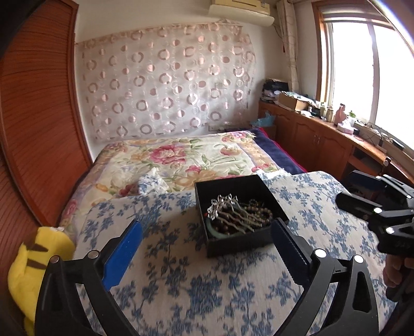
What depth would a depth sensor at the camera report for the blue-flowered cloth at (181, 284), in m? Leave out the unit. 0.188
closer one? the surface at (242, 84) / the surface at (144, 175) surface at (144, 175)
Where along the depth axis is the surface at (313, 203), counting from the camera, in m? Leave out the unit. 0.310
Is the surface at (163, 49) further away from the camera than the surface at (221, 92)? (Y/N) N
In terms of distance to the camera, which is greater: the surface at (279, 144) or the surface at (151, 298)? surface at (279, 144)
